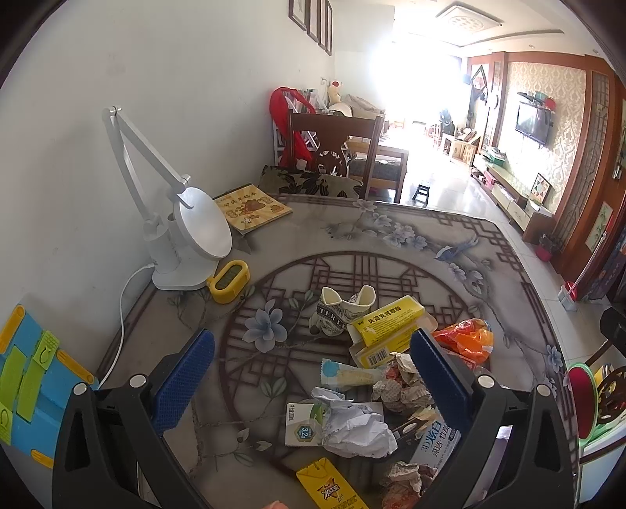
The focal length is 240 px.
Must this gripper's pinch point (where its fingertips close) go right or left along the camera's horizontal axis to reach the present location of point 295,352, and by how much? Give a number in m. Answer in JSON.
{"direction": "left", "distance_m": 0.026}

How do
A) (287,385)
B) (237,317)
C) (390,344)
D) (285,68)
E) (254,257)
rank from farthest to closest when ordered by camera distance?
(285,68)
(254,257)
(237,317)
(390,344)
(287,385)

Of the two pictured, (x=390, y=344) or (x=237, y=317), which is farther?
(x=237, y=317)

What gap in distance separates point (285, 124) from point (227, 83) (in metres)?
0.41

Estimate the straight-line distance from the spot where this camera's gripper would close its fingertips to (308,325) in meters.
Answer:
0.24

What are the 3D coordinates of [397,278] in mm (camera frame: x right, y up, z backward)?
(161, -28, -439)

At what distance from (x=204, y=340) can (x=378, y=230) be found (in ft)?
1.70

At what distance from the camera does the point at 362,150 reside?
1.93m

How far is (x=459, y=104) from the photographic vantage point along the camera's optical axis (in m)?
3.44

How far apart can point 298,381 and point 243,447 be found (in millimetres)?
118

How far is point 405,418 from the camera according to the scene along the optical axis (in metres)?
0.24

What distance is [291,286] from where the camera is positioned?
0.43m

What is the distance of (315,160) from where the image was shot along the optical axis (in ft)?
3.32

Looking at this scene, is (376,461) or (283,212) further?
(283,212)

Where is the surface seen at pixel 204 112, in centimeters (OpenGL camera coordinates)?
(-30.8, 42.8, -53.2)

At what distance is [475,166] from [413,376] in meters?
4.13

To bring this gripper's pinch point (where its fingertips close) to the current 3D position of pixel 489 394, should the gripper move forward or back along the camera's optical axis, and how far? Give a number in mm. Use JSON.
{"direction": "back", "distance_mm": 78}

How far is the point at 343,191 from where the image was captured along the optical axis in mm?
794

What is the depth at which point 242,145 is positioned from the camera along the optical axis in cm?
79.5

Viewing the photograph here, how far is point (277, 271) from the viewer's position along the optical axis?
453 mm

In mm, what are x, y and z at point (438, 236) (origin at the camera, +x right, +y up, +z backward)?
(314, 69, -546)

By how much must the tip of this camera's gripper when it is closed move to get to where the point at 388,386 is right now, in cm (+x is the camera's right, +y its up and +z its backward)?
(7.9, -9.3, -8.9)

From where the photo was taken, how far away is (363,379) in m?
0.27

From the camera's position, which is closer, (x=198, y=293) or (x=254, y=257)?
(x=198, y=293)

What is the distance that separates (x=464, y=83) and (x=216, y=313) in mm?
5642

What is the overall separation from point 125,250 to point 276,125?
917 millimetres

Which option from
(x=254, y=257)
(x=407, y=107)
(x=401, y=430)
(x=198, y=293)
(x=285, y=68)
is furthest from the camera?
(x=407, y=107)
